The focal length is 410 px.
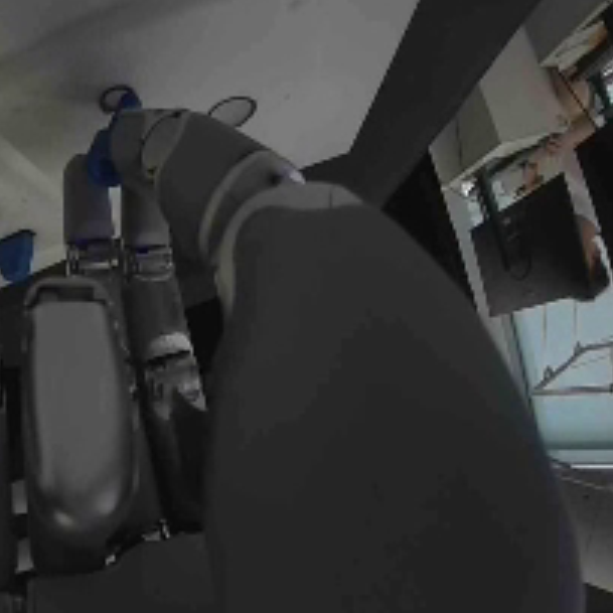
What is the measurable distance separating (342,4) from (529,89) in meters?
1.550

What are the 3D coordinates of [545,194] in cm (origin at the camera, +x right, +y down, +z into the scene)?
(88.7, -31.6, 136.4)

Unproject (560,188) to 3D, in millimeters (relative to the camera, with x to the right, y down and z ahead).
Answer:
(910, -320, 1296)

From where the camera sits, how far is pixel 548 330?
3.232 meters

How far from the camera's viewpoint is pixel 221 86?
0.138 meters

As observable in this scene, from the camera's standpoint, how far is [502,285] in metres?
1.648

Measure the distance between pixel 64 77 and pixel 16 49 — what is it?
1.6 centimetres

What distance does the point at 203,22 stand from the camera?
0.104 m

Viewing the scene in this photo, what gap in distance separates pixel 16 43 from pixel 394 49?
5.96 inches

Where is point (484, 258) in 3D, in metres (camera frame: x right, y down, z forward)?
(0.778, -0.162, 1.700)

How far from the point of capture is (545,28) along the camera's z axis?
2.725 feet

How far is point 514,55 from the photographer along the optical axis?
4.202 feet

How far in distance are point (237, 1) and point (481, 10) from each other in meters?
0.130

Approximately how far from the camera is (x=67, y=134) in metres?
0.121

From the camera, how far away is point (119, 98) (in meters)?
0.116

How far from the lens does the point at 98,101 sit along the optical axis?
0.114 metres

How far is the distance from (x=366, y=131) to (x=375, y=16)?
10.8 cm
